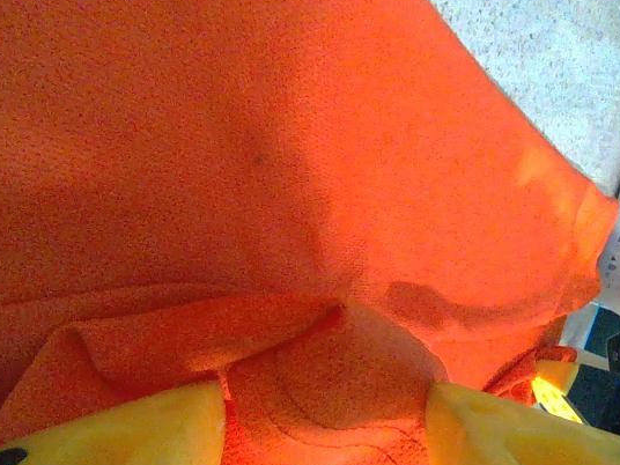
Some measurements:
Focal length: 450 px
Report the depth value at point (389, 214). Somewhere near 18.7cm.
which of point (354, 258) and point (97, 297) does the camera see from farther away Point (354, 258), it's more distant.
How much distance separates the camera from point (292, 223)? I'd say 14.9cm.
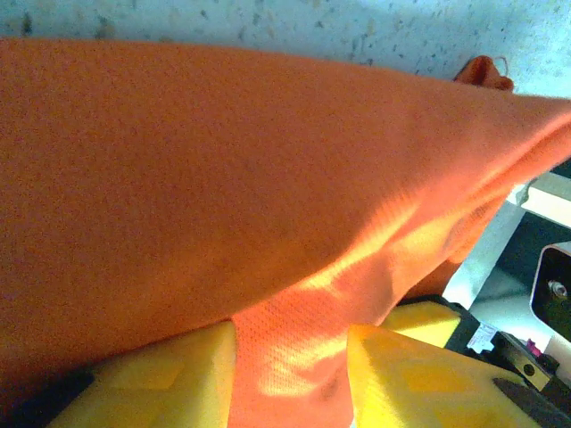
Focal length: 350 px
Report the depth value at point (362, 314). Somewhere near 13.0cm.
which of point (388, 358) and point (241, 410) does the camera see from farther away Point (241, 410), it's more distant.
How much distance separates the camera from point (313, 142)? I'd say 8.3cm.
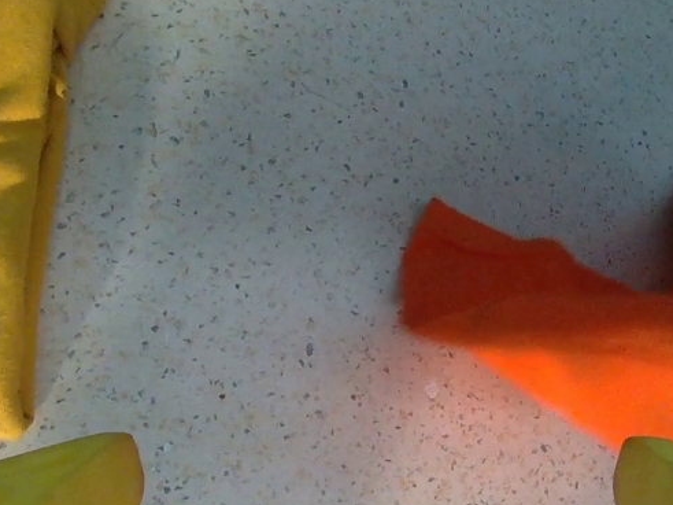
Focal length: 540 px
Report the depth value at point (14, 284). Somewhere near 18.3cm.
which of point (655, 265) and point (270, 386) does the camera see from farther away Point (655, 265), it's more distant.
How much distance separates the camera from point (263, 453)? I'd say 22.0cm.
